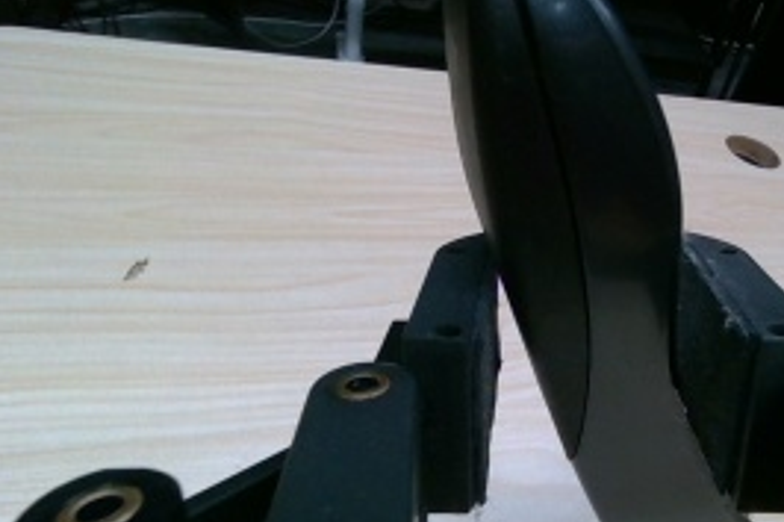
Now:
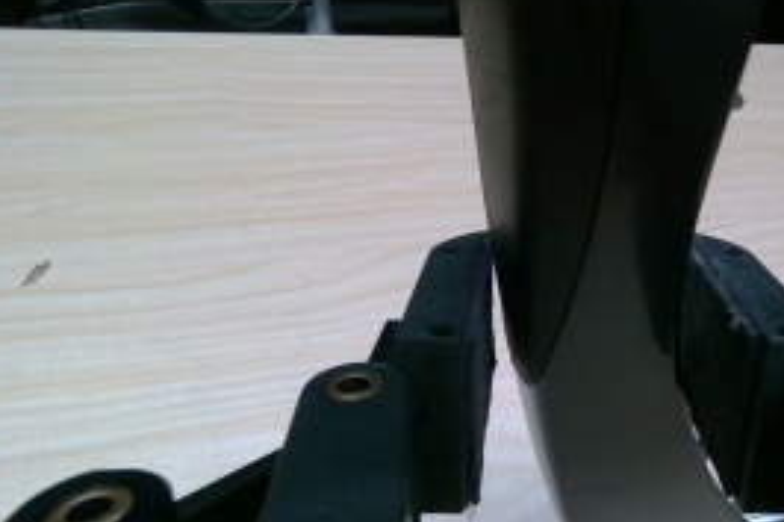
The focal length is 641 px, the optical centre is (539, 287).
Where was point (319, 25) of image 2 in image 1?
[349, 50]
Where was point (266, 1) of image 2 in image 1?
[299, 23]
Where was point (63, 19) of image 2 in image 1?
[102, 23]
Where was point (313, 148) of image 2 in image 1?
[388, 173]
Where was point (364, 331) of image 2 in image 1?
hidden
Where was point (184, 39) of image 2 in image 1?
[266, 59]
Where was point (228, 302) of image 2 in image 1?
[313, 311]
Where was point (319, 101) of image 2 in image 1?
[392, 128]
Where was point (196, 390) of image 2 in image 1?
[285, 393]
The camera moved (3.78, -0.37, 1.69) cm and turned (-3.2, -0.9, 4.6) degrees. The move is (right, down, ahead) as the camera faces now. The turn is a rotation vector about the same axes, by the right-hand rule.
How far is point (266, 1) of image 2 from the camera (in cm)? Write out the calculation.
Match in image 1: (299, 23)
Lens distortion: small
Without the rotation = (299, 23) rotated by (3.2, 0.9, -4.6) degrees = (283, 2)
Parallax in x = 283 - 266 = 17 px
Pixels from centre = 283 - 539 = -256 px
Depth = (focal length * move right - pixels from centre * move ahead) / parallax = (641 * 3.78 - (-256) * 1.69) / 17 = (2422.98 - (-432.64)) / 17 = 2855.62 / 17 = 168.0 cm
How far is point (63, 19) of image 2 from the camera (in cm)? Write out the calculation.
Match in image 1: (102, 23)
Lens distortion: small
Without the rotation = (102, 23) rotated by (3.2, 0.9, -4.6) degrees = (85, 20)
Parallax in x = 85 - 63 = 22 px
Pixels from centre = 85 - 539 = -454 px
Depth = (focal length * move right - pixels from centre * move ahead) / parallax = (641 * 3.78 - (-454) * 1.69) / 22 = (2422.98 - (-767.26)) / 22 = 3190.24 / 22 = 145.0 cm
